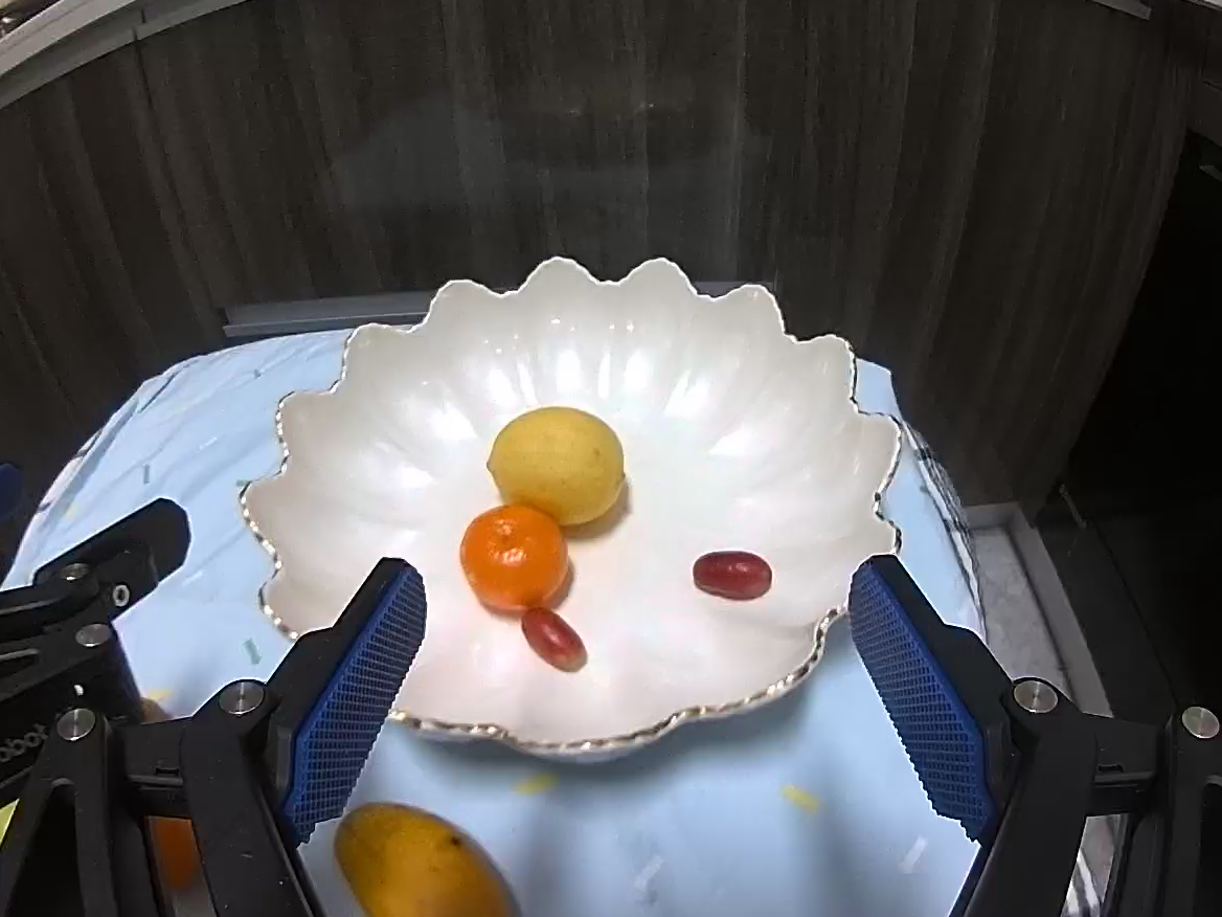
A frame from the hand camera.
compared to the white scalloped bowl at (709,421), the mango is more to the left in this shot.
Carrying the tangerine to the white scalloped bowl at (709,421) means a horizontal move to the right in the frame.
The vertical direction in the picture that takes the yellow lemon to the mango is down.
